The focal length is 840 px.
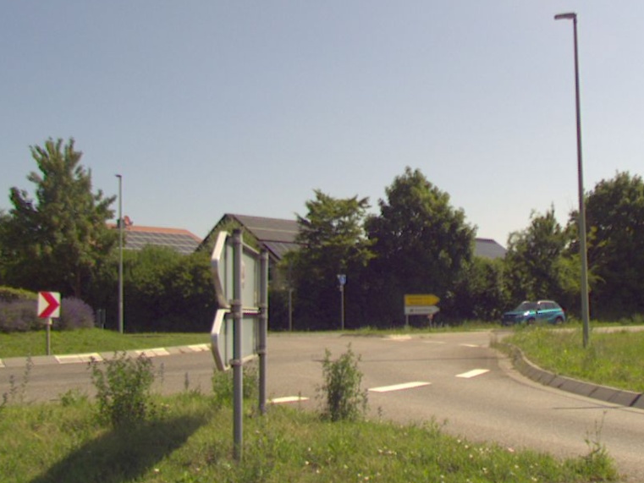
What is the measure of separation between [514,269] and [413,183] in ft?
30.7

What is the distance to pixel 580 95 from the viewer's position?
20.3 meters

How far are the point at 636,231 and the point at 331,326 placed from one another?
25.4 metres

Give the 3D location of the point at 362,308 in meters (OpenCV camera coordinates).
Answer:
(2.43, 3.80, 49.08)

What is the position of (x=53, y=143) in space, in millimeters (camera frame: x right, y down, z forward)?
(-15381, -5479, 49965)

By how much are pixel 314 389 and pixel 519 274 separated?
140 ft

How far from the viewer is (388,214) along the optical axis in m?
49.0

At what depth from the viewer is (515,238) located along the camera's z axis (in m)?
56.4

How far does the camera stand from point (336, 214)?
161 feet

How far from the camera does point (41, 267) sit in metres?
47.2

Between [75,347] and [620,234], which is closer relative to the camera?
[75,347]

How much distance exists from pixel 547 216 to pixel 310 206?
17.6m

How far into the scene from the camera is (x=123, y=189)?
43.2m

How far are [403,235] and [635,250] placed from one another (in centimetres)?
2081

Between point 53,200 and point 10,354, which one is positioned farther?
point 53,200

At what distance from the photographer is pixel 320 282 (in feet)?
155

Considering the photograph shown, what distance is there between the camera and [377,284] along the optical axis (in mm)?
48366

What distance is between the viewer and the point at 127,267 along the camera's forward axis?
49.1m

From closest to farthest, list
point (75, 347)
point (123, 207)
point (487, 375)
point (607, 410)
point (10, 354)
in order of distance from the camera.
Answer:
point (607, 410) → point (487, 375) → point (10, 354) → point (75, 347) → point (123, 207)

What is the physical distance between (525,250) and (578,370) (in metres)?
42.0

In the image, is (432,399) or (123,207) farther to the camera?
(123,207)

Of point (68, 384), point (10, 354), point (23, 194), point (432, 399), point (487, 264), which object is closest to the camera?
point (432, 399)

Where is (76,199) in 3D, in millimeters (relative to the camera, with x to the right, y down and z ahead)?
(-13765, -2312, 48676)
